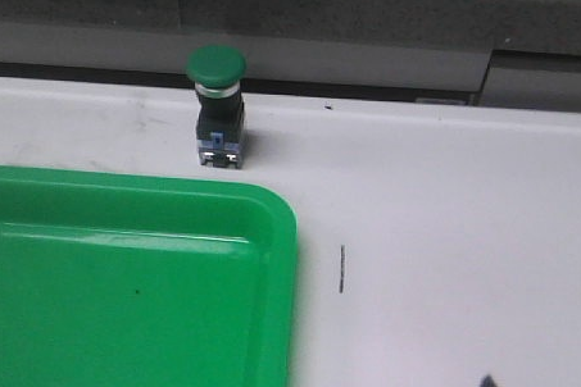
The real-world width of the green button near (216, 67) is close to 1.4 inches.
